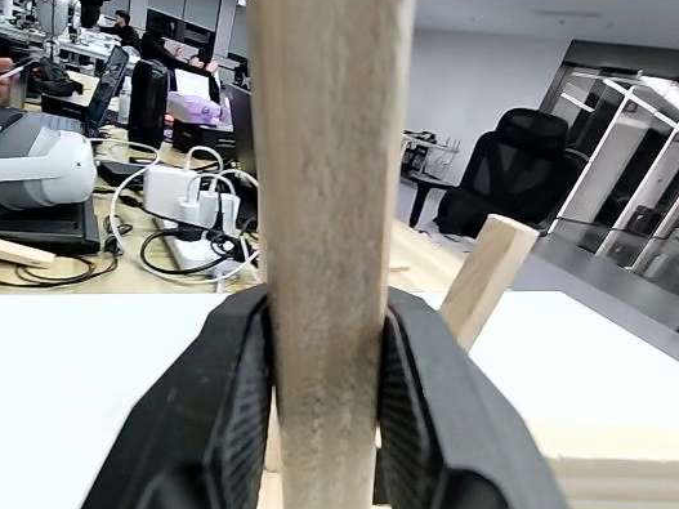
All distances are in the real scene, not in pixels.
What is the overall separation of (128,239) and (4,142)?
0.19 meters

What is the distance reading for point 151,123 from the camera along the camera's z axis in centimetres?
101.4

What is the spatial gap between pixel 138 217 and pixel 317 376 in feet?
2.26

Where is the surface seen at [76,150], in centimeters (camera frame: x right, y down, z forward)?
(-35.7, -14.0, 53.0)

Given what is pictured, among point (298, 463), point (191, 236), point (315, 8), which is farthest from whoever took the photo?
point (191, 236)

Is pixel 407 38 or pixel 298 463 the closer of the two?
pixel 407 38

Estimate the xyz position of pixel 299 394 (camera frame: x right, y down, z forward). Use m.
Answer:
(-0.008, 0.029, 0.077)

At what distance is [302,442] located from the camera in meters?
0.08

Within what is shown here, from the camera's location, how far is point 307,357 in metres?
0.07

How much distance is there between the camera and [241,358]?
0.211 feet

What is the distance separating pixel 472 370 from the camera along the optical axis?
0.06m

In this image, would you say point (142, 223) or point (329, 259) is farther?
point (142, 223)

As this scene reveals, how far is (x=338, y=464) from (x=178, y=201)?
57.4 cm

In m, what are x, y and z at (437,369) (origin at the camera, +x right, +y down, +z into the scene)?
(0.016, 0.018, 0.062)

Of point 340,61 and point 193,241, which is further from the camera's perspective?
point 193,241

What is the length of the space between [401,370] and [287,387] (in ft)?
0.08

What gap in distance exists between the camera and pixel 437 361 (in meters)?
0.06

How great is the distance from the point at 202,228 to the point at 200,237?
0.01m

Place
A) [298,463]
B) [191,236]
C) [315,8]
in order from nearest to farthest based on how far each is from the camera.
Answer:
1. [315,8]
2. [298,463]
3. [191,236]

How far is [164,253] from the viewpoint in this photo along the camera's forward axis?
1.921 feet

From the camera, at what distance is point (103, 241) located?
1.842 feet

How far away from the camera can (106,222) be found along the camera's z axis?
61.6cm
